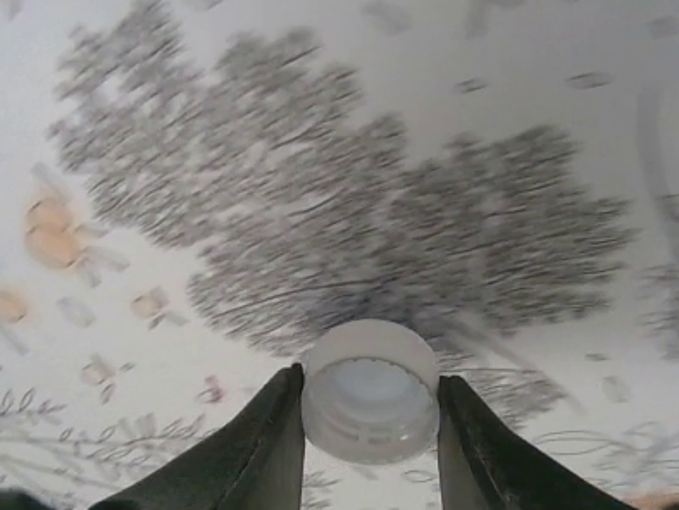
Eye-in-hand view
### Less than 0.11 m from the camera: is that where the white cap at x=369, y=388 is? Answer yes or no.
No.

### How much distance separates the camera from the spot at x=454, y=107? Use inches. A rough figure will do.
Roughly 5 in.

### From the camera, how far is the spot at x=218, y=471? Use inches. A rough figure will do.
That's 3 in.

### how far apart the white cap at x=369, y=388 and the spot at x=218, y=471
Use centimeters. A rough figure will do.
About 7 cm.

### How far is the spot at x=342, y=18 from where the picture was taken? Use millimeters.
124 mm.

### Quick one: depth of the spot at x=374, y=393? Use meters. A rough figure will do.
0.15 m or so.

